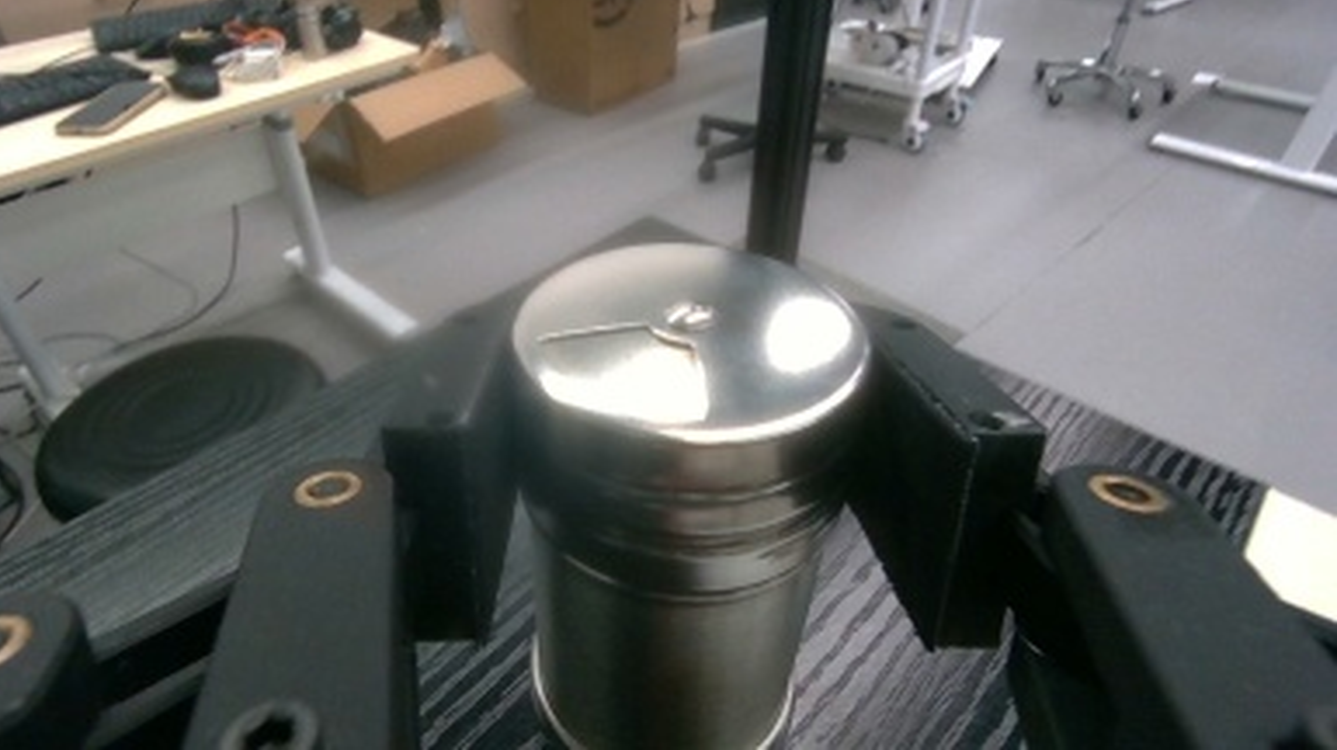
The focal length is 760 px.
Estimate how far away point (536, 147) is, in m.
2.425
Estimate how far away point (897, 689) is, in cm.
35.9
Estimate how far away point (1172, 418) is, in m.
1.441
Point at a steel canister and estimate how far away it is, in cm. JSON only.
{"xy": [692, 491], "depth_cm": 6.6}
